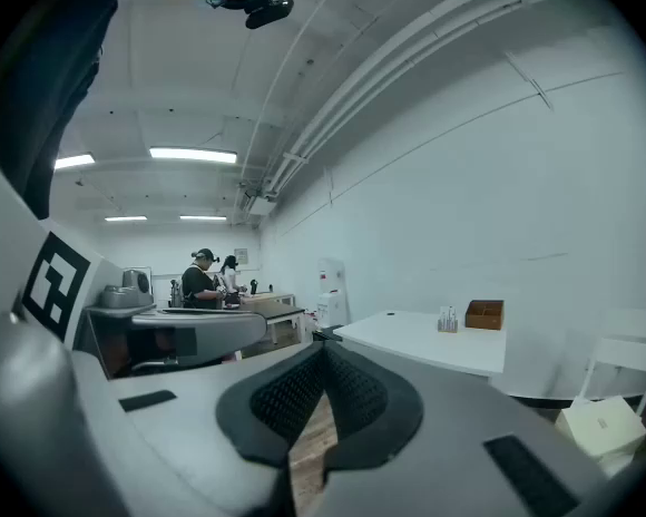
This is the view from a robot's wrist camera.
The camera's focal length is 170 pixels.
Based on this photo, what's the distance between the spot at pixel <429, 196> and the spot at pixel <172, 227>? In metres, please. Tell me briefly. About 6.84 m apart.
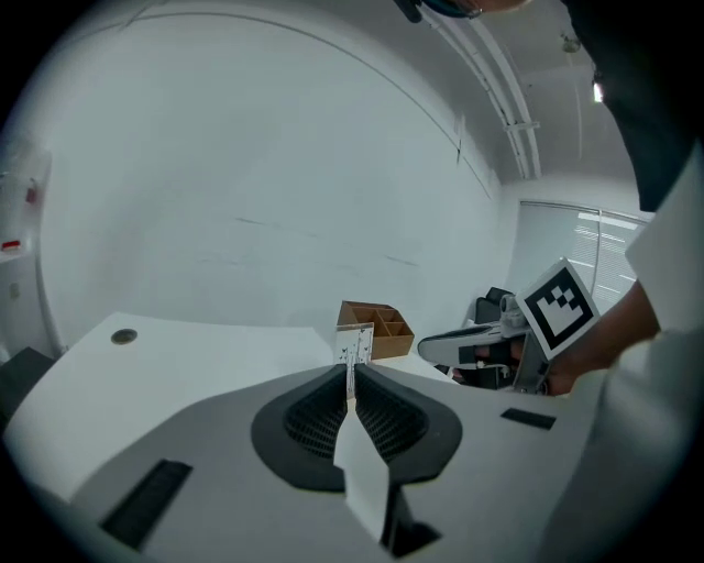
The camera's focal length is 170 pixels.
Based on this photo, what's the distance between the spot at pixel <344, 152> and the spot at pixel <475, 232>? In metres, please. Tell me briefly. About 1.54 m apart.
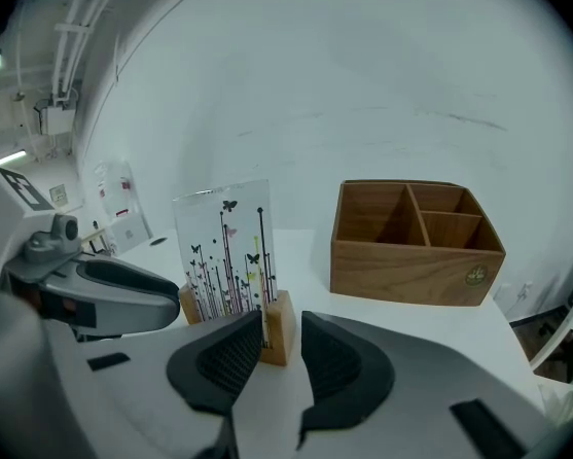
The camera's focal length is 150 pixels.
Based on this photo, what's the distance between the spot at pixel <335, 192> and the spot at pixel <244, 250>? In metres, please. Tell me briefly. About 0.48 m apart.
